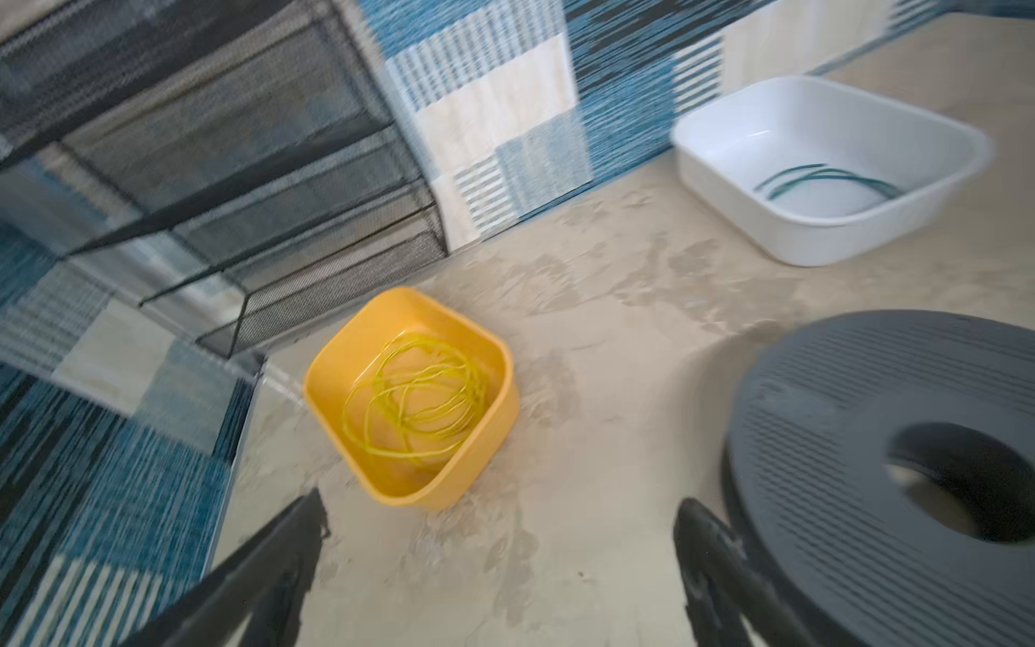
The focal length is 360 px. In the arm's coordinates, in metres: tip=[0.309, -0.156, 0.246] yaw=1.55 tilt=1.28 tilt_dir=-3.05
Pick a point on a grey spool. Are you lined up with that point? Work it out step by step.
Grey spool: at (903, 387)
Where the gripper would land if it went straight down: (614, 630)
Gap right in the image ~ 0.195 m
Gap up in the image ~ 0.086 m
Image right, in the arm's axes = (cos(yaw), sin(yaw)) = (cos(1.55), sin(1.55)) = (0.021, 1.000)
Image up, in the arm's axes = (-sin(yaw), cos(yaw)) = (-1.000, 0.021)
Move = gap right * image right + gap up * image up = 0.195 * (0.021, 1.000) + 0.086 * (-1.000, 0.021) = (-0.082, 0.197) m
Target = tip + move = (0.309, -0.156) + (-0.082, 0.197) = (0.227, 0.041) m
Distance to move = sqrt((-0.082)**2 + 0.197**2) = 0.213 m
Lined up (within 0.02 m)? 0.213 >= 0.02, so no
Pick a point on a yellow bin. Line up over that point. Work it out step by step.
Yellow bin: at (400, 311)
Where the gripper would land if it went straight down: (614, 630)
Gap right in the image ~ -0.192 m
Gap up in the image ~ 0.305 m
Image right, in the arm's axes = (cos(yaw), sin(yaw)) = (cos(1.55), sin(1.55)) = (0.021, 1.000)
Image up, in the arm's axes = (-sin(yaw), cos(yaw)) = (-1.000, 0.021)
Move = gap right * image right + gap up * image up = -0.192 * (0.021, 1.000) + 0.305 * (-1.000, 0.021) = (-0.309, -0.186) m
Target = tip + move = (0.309, -0.156) + (-0.309, -0.186) = (0.000, -0.342) m
Distance to move = sqrt((-0.309)**2 + (-0.186)**2) = 0.361 m
Lined up before moving (within 0.02 m)? 0.361 >= 0.02, so no
